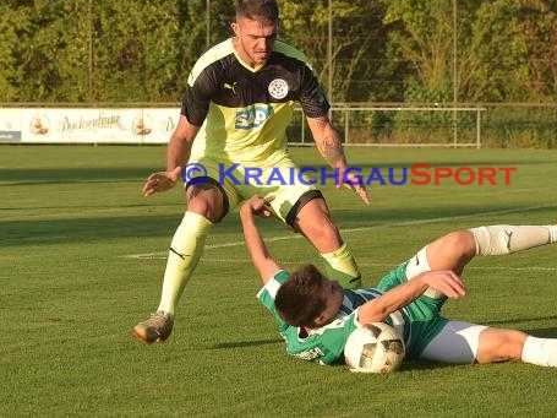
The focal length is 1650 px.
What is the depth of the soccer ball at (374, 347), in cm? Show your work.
Edges: (344, 348), (405, 348)
True span ≈ 30.1 cm
Apparent span = 405 - 344 = 61 px
Distance = focal length · true span / apparent span = 1650 · 30.1 / 61 = 814.2 cm
